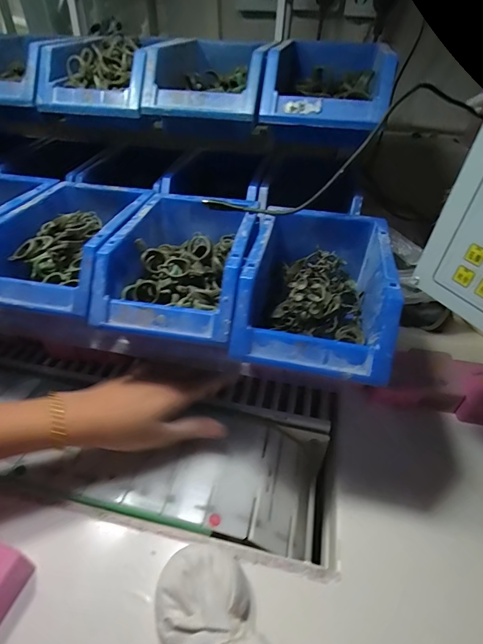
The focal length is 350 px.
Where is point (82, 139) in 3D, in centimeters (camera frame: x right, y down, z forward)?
(-25.5, -29.3, 56.6)

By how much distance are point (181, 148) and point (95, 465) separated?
1.374 ft

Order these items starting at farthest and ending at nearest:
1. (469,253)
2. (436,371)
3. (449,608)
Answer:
(436,371) > (449,608) > (469,253)

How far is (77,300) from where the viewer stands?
1.005ft

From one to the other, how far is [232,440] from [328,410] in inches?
4.69

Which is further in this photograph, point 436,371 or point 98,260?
point 436,371

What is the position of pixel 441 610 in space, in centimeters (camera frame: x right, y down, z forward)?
(16.3, 23.5, 28.8)

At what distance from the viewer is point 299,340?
0.897ft

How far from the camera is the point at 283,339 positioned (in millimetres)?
274

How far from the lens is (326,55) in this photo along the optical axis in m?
0.453

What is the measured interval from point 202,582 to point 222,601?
0.72 inches

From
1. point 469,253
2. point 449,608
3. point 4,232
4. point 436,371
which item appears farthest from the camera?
point 436,371

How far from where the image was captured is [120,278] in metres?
0.322

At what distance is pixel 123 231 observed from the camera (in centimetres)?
32.5

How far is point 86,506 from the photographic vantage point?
317mm

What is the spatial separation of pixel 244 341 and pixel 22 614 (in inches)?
10.18

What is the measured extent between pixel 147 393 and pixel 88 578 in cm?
14.8

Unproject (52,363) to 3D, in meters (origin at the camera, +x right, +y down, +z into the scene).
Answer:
(-0.239, 0.053, 0.447)

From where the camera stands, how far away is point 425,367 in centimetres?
41.8

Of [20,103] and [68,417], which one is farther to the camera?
[20,103]

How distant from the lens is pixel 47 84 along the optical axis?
384 millimetres

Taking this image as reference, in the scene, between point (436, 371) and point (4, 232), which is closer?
point (4, 232)
